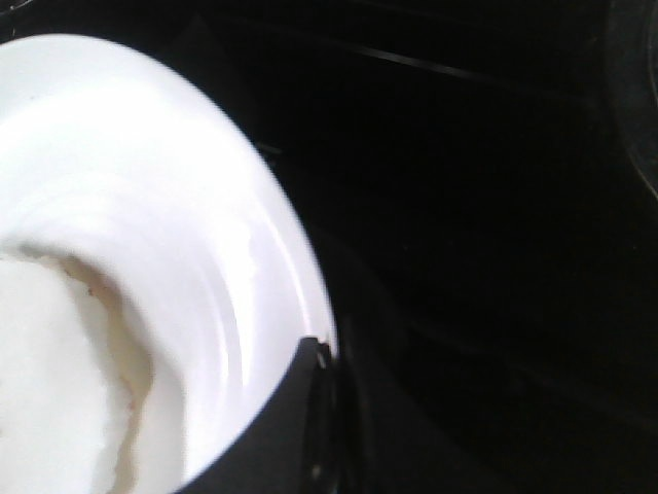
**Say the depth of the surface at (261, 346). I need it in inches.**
Its depth is about 5.2 inches.

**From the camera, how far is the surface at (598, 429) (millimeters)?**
About 158 millimeters from the camera.

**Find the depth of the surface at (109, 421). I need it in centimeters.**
Roughly 14.2 centimeters from the viewpoint.

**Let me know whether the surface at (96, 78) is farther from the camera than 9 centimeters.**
yes

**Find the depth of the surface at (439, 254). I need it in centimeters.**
Maybe 18.5 centimeters.

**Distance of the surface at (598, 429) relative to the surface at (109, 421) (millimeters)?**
Around 146 millimeters, point to point.

